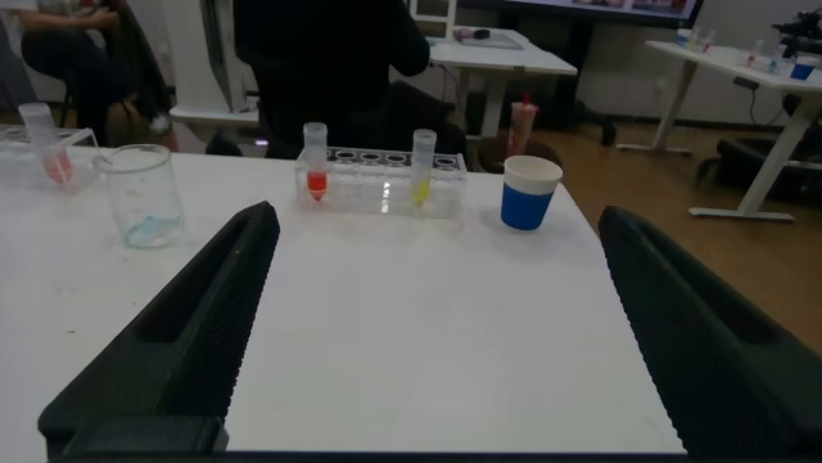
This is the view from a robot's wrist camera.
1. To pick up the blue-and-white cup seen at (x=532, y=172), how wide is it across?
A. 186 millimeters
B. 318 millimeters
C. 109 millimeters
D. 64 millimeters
D
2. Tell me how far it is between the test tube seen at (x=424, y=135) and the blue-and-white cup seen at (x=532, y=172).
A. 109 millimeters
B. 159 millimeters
B
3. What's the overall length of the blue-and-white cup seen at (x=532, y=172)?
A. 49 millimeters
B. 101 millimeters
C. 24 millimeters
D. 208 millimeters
B
